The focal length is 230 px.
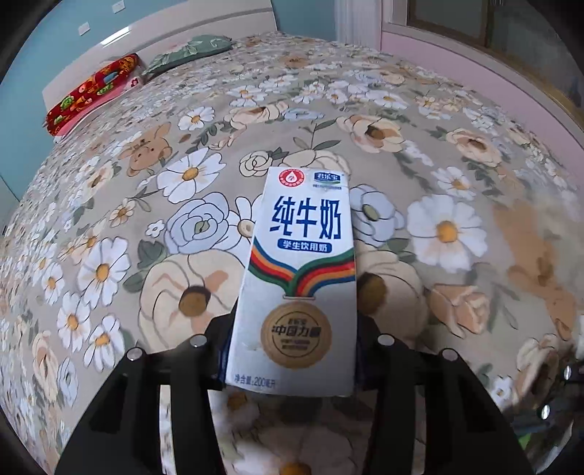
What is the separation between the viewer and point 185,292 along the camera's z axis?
0.138 meters

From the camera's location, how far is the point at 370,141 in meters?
0.211

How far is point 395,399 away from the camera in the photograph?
0.049m

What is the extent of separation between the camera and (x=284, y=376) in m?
0.071

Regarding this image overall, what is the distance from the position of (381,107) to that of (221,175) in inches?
9.65

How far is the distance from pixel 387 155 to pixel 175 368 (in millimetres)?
232

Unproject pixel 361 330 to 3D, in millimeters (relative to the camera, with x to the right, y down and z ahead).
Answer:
(28, 37, 87)

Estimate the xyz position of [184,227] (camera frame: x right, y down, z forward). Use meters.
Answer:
(-0.091, -0.012, 0.170)

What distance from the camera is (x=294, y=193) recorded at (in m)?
0.116

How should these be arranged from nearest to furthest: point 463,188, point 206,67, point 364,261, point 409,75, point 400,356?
point 400,356 < point 364,261 < point 463,188 < point 409,75 < point 206,67

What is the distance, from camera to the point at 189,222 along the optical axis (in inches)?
6.81

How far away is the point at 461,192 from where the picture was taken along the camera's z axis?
168mm

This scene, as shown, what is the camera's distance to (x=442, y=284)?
0.127m

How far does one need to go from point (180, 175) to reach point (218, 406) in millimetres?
217

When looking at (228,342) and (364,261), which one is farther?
(364,261)

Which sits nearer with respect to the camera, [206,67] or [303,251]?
[303,251]

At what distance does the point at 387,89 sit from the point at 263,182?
329 millimetres
